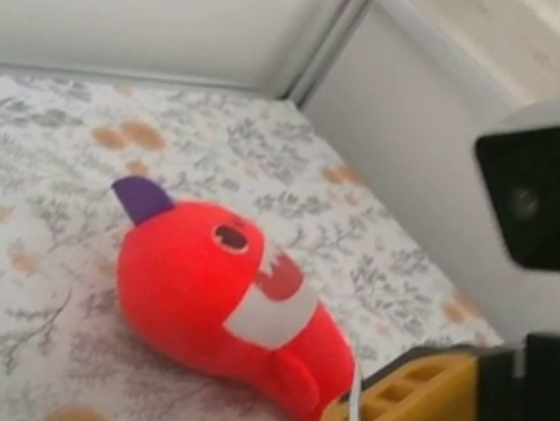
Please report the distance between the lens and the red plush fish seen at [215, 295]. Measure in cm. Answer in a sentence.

From the viewpoint of this photo, the red plush fish seen at [215, 295] is 42.6 cm away.

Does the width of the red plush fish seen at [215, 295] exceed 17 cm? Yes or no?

no

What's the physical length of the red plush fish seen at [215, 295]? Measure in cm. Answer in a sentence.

A ruler laid along the red plush fish seen at [215, 295] would read about 16.4 cm.

